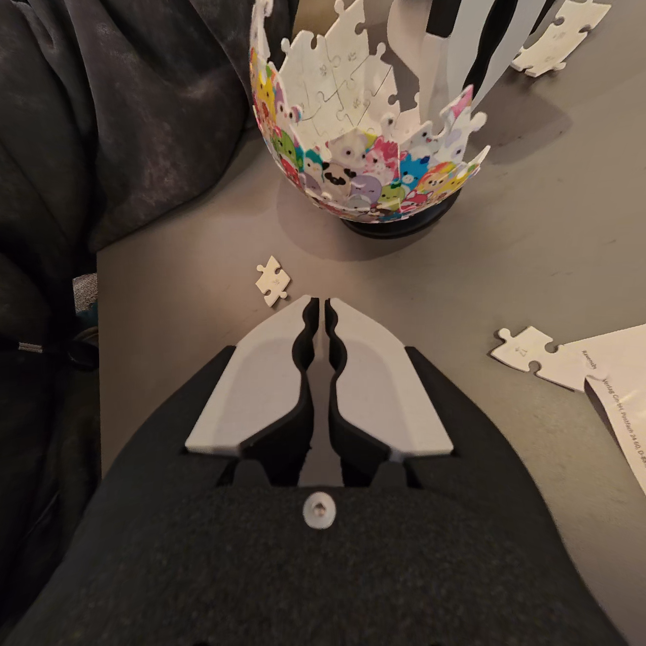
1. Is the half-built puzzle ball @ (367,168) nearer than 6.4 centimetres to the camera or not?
no
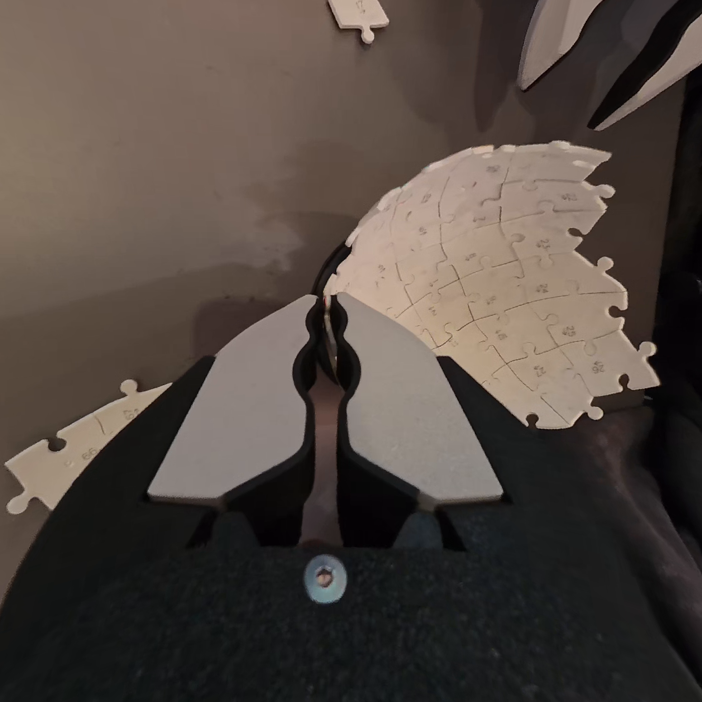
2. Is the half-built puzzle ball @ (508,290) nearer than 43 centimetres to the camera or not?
yes
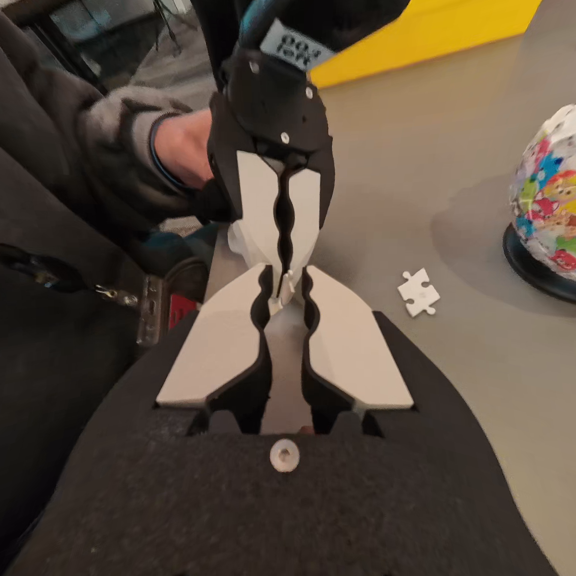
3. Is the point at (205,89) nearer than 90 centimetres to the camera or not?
no
